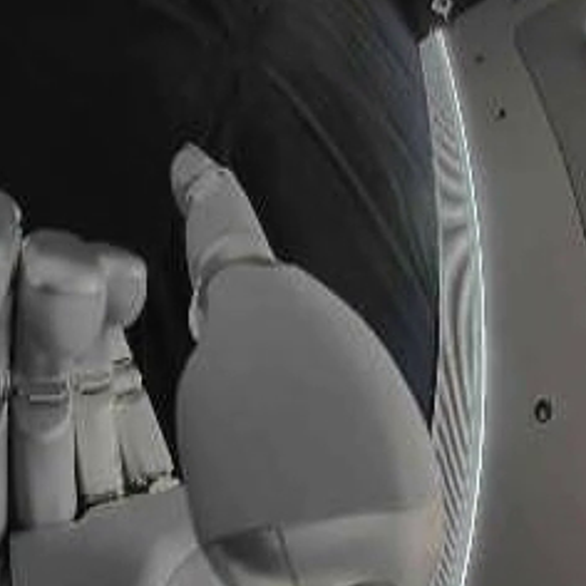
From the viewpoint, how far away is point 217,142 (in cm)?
74.8

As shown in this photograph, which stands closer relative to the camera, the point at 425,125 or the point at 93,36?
the point at 93,36

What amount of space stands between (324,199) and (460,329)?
96.0cm

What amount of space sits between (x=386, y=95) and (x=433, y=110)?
72.6 centimetres

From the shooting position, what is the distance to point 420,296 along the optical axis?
57.29 inches

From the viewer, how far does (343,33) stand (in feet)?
4.566

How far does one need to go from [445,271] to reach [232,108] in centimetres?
126.8

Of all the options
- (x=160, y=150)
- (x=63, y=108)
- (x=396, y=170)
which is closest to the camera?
(x=63, y=108)

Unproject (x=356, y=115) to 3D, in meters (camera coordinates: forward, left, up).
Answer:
(1.294, -0.276, 0.554)

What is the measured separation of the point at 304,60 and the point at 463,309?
3.809 ft

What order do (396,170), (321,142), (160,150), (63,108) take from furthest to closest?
(396,170) → (321,142) → (160,150) → (63,108)

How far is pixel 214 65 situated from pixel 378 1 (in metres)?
1.751

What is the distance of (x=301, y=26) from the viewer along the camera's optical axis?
1140mm

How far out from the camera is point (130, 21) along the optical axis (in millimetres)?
609

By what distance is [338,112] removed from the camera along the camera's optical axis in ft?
3.923

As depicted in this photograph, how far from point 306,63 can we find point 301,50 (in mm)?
42

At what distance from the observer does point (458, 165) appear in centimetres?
188.7

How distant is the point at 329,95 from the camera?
116.8cm

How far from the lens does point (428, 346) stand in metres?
1.455

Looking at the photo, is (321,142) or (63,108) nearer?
(63,108)

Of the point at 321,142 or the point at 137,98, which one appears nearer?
the point at 137,98

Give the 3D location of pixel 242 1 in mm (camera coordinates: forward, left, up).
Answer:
(914, 110, 740)

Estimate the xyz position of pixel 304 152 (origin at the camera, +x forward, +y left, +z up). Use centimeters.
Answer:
(99.3, -4.4, 33.4)
